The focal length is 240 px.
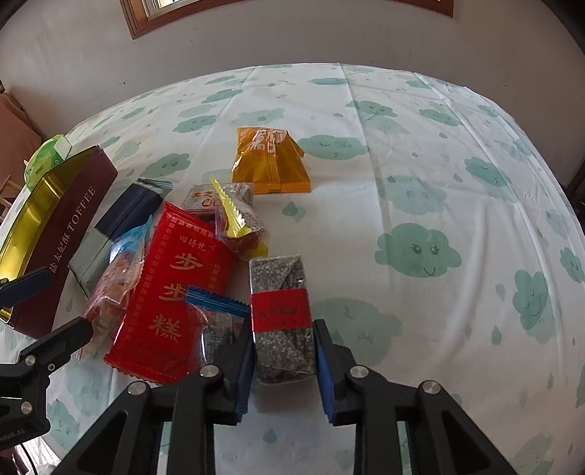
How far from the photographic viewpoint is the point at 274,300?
0.102 m

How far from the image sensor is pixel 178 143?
266mm

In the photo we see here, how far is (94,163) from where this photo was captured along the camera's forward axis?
211mm

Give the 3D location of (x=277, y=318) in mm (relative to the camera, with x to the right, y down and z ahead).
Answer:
(-6, 34, 97)

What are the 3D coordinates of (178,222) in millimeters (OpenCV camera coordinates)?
(-70, -10, 139)

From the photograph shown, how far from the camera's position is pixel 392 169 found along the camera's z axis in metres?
0.204

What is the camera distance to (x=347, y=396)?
6.6cm

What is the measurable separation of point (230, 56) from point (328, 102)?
39.20 inches

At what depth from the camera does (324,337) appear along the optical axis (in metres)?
0.097

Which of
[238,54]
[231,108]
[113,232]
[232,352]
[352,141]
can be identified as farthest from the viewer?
[238,54]

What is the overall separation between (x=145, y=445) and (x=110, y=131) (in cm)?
54.9

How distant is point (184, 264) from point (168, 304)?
2.5 centimetres

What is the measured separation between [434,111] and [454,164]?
0.457 ft

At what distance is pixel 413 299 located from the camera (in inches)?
5.32

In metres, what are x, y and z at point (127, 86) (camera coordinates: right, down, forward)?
(-0.966, -0.947, 0.997)

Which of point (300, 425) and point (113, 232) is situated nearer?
point (300, 425)

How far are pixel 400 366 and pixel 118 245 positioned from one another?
201 millimetres

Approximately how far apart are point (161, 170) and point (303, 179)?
16.2 centimetres

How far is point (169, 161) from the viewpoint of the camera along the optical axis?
0.245m

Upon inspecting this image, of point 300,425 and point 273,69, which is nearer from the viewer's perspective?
point 300,425

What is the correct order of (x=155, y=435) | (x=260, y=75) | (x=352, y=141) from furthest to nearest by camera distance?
(x=260, y=75) > (x=352, y=141) > (x=155, y=435)

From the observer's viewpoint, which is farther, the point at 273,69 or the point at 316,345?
the point at 273,69

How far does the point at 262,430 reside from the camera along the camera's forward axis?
0.098 m
